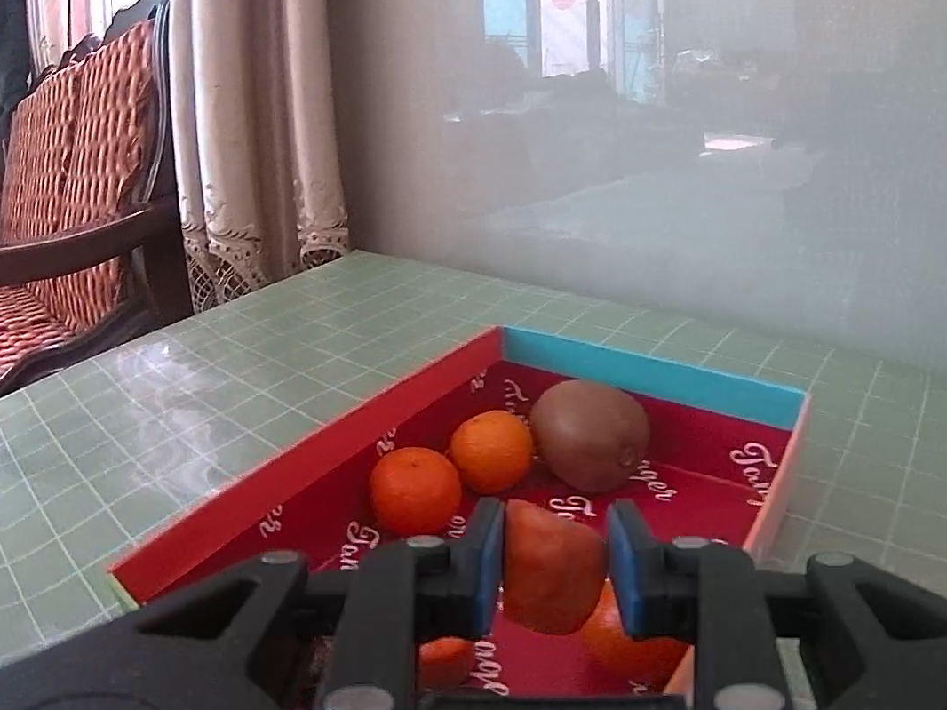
Would the robot find the brown kiwi narrow enough for its fingers, which open to 0.04 meters? (yes/no)

No

where is the small orange fruit located at column 490, row 450 relative to the brown kiwi located at column 589, row 429 in camera left/right, up/down, forward/back terms? Use metres. Positive means right and up and forward.

[-0.044, -0.009, -0.002]

